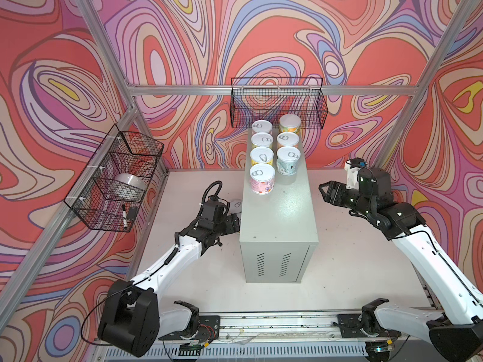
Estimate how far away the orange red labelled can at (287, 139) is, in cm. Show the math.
Actual size ~ 7.6 cm
Edges: (276, 139), (298, 139)
Size in the image = 298 - 276 = 22 px
Focal length ~ 220 px
Distance from the camera = focal length * actual size / size in the image = 220 * 7.6 / 22 = 76.0 cm
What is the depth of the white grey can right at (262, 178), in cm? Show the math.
Actual size ~ 7.3 cm
Edges: (250, 178), (275, 178)
Size in the image = 275 - 250 = 25 px
Distance from the camera = focal length * actual size / size in the image = 220 * 7.3 / 25 = 64.2 cm
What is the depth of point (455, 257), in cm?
76.2
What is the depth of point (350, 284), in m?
0.85
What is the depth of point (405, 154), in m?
1.05
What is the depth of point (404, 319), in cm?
54.6
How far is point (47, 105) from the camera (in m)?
0.57
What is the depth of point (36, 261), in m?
0.52
